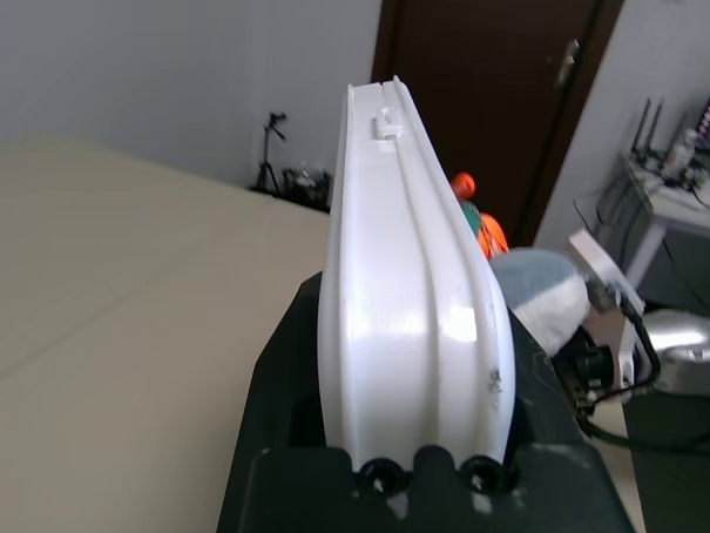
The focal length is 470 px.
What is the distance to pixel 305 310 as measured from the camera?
0.309 ft

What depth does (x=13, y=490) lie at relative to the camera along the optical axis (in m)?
0.34

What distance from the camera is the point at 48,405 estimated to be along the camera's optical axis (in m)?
0.40

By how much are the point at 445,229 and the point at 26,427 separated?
1.403 ft

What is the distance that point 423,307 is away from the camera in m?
0.08

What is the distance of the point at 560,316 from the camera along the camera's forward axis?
0.895 ft

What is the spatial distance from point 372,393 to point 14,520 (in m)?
0.38

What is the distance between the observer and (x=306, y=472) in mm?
62

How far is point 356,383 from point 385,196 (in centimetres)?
4.5

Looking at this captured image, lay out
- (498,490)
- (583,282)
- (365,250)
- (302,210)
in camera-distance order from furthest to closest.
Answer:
(302,210)
(583,282)
(365,250)
(498,490)

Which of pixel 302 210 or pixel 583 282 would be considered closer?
pixel 583 282

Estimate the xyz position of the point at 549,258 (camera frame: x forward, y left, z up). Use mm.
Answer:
(288, -121, 5)

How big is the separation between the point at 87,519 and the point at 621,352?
39.1cm

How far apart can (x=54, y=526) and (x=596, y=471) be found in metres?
0.38

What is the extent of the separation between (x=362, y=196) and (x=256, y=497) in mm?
64

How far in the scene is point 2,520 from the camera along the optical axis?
318mm

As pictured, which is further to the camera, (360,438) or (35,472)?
(35,472)

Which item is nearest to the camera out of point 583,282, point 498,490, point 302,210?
point 498,490

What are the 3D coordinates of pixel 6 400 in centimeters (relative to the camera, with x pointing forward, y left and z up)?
(39.5, 29.7, -11.5)

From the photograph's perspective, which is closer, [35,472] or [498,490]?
[498,490]

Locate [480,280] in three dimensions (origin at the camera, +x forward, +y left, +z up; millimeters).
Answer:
(80, -22, -2)

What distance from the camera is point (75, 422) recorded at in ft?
1.29

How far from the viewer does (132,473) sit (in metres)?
0.36
